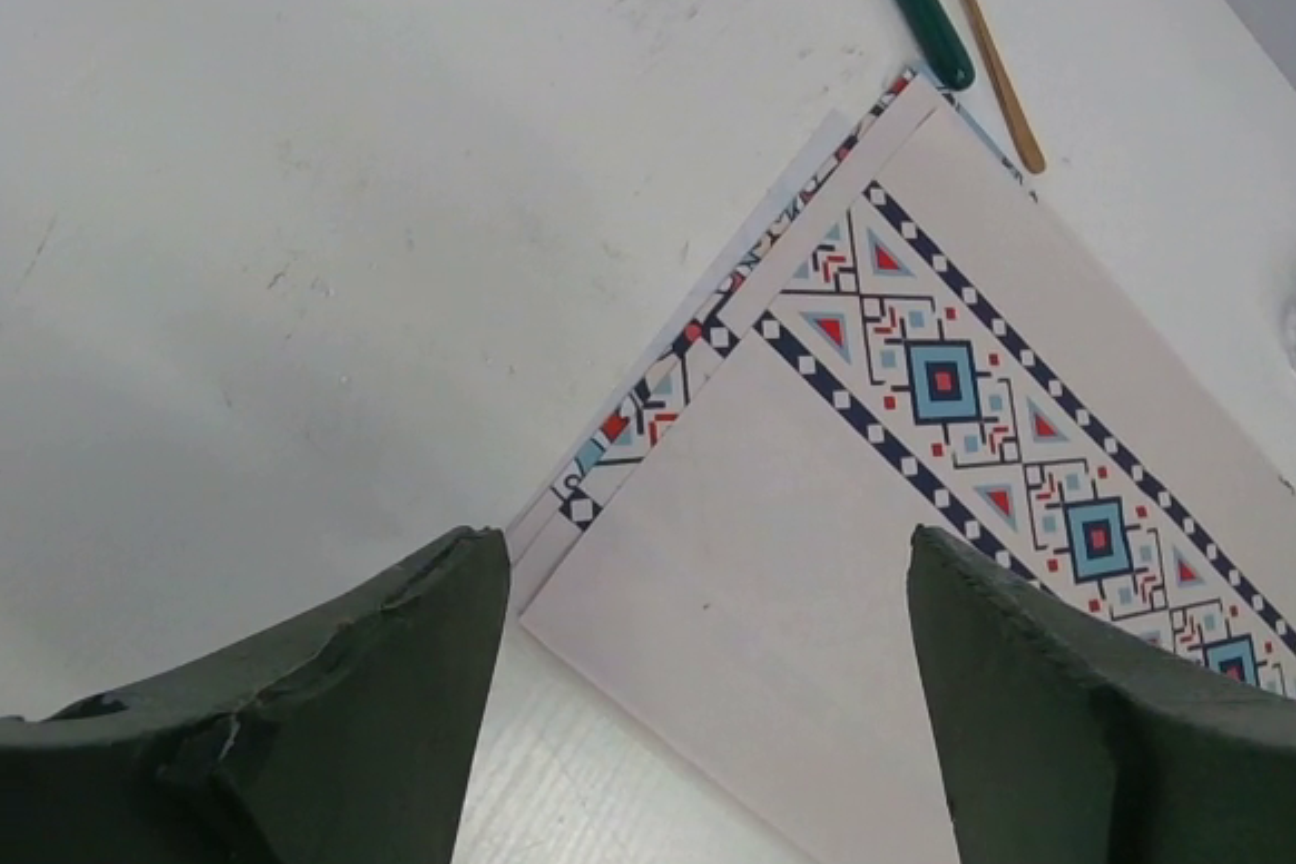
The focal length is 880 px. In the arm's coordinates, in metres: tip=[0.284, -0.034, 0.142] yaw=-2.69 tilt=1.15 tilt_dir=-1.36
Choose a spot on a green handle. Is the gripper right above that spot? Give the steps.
Green handle: at (931, 27)
Spot straight below the gripper: (515, 583)
Error right in the picture ≈ 0.160 m
Error up in the picture ≈ 0.233 m
Picture right, in the arm's axes = (cos(yaw), sin(yaw)) = (cos(-2.69), sin(-2.69)) = (-0.900, -0.436)
Picture up, in the arm's axes = (-sin(yaw), cos(yaw)) = (0.436, -0.900)
Move = error right × picture right + error up × picture up = 0.160 × (-0.900, -0.436) + 0.233 × (0.436, -0.900) = (-0.042, -0.279) m
Target = tip + move = (0.284, -0.034) + (-0.042, -0.279) = (0.242, -0.313) m
Length of the move = √((-0.042)² + (-0.279)²) = 0.282 m
Lined up (within 0.02 m)? 0.282 ≥ 0.02, so no
